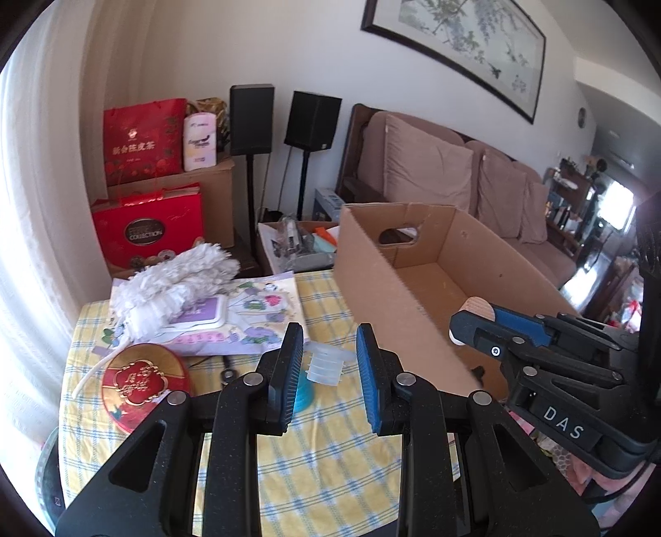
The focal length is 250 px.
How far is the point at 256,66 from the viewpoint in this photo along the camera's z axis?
0.722 m

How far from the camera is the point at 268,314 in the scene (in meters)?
0.330

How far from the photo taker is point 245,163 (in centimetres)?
85.8

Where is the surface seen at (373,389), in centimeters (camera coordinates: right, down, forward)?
(1.4, 3.9, 7.4)

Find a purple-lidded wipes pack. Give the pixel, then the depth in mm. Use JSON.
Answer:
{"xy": [203, 314], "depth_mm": 296}

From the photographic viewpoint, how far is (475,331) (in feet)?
0.392

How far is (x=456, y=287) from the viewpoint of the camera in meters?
0.455

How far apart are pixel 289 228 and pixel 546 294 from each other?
2.215ft

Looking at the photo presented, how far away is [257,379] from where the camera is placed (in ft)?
0.245

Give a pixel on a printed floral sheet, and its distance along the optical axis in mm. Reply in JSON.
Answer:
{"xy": [265, 314], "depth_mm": 327}

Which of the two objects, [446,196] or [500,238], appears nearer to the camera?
[500,238]

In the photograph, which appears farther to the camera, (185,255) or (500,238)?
(500,238)

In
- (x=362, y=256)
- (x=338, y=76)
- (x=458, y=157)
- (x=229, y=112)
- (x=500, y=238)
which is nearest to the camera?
(x=362, y=256)

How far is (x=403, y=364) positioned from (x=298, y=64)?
1062 mm

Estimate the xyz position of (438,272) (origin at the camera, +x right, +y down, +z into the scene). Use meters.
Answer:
(0.226, 0.012, 0.489)

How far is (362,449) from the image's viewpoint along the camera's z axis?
219 mm

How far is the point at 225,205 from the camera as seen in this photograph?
0.667 metres

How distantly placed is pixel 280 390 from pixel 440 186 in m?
1.083

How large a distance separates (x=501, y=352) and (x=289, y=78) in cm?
107.9

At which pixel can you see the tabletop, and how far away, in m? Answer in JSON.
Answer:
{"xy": [331, 455], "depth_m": 0.211}
